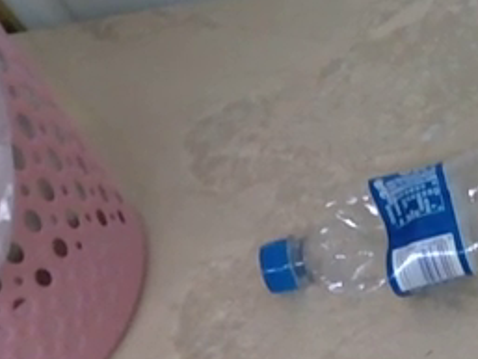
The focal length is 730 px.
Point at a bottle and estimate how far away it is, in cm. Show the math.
Location: (411, 233)
Endpoints: (391, 175), (421, 288)
Size in the image = √((421 − 391)² + (288 − 175)²) = 117 px
Physical size ≈ 6.1 cm
Depth = focal length × physical size ÷ size in the image = 730 × 6.1 ÷ 117 = 38.1 cm
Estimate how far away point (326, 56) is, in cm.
51.4
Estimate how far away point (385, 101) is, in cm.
47.4
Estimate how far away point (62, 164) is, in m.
0.395
